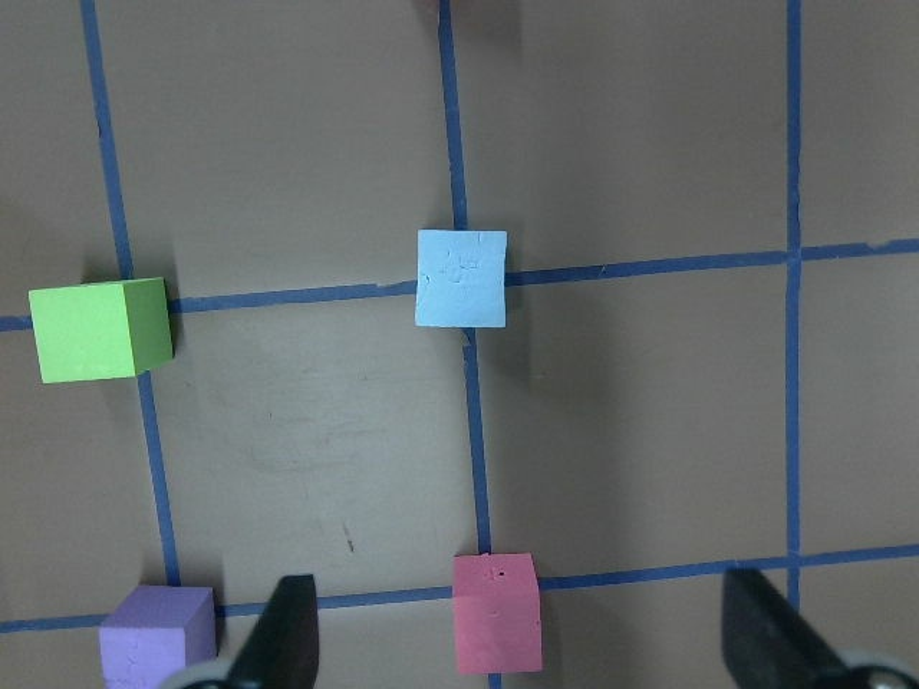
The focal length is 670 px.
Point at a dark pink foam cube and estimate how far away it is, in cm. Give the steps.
Position in the image: (498, 613)
Endpoints: (454, 615), (541, 611)
Apparent size = √((541 − 454)² + (615 − 611)²) = 87 px
Actual size ≈ 6.0 cm
Depth = focal length × actual size / apparent size = 670 × 6.0 / 87 = 46.2 cm
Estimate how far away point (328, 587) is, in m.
0.515
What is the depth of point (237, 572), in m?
0.511
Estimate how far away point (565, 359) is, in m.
0.491
